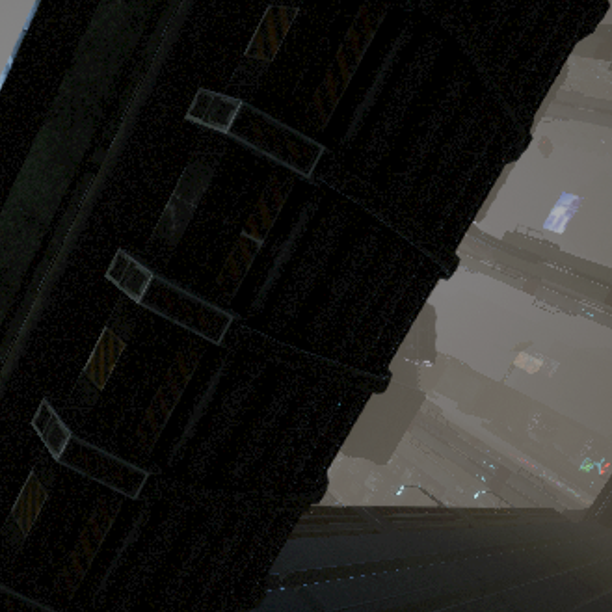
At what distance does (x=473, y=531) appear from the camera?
16257 millimetres

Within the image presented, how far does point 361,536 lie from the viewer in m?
11.6

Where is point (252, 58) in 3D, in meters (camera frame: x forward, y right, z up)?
(4.27, -0.41, 1.78)

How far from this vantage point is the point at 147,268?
13.6ft

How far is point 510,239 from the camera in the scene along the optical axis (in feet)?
148

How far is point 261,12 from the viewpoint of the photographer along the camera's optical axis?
15.0ft

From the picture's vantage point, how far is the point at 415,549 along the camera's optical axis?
41.2 ft

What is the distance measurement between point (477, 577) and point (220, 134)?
11989 millimetres

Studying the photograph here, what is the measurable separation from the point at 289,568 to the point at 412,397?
35.5 meters

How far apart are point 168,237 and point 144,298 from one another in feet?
1.67

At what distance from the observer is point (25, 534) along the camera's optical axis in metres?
4.39

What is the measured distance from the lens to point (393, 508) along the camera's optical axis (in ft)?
52.6

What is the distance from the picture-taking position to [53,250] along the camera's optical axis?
501 cm

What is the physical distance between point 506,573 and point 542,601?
85 cm

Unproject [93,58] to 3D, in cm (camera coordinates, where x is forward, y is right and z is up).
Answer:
(458, -170, 198)

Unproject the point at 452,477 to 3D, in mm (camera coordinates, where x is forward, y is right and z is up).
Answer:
(73371, 16924, -20292)
